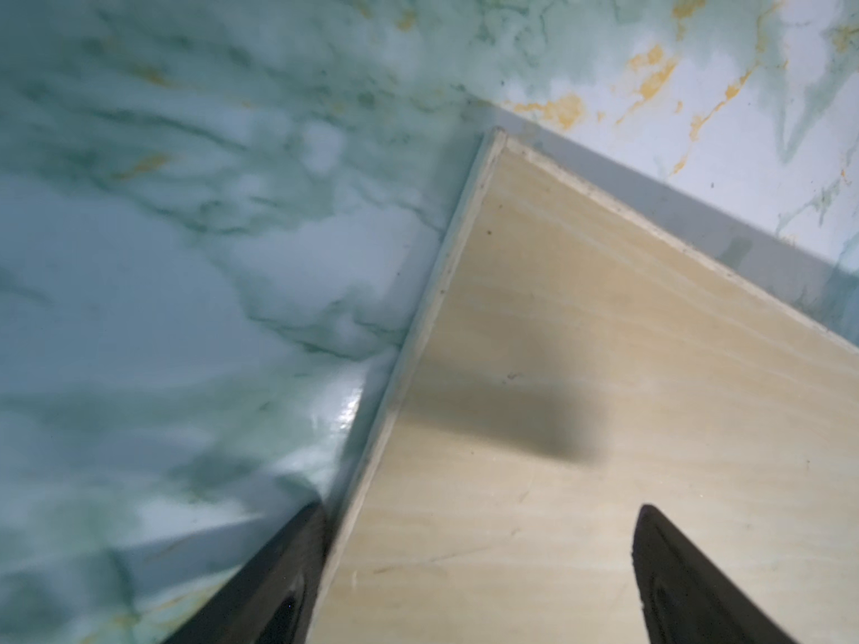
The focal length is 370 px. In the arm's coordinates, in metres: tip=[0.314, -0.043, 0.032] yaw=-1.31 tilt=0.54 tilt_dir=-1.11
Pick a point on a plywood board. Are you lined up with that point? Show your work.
Plywood board: pixel (609, 379)
Spot straight below the gripper: (445, 482)
Error right in the image: about 0.056 m
Error up in the image: about 0.019 m
Image right, in the arm's axes = (cos(yaw), sin(yaw)) = (cos(-1.31), sin(-1.31)) = (0.258, -0.966)
Image up, in the arm's axes = (-sin(yaw), cos(yaw)) = (0.966, 0.258)
Move = error right * image right + error up * image up = 0.056 * (0.258, -0.966) + 0.019 * (0.966, 0.258) = (0.033, -0.049) m
Target = tip + move = (0.314, -0.043) + (0.033, -0.049) = (0.347, -0.092) m
Distance to move = sqrt(0.033^2 + (-0.049)^2) = 0.059 m
Lined up (within 0.02 m)? 0.059 >= 0.02, so no
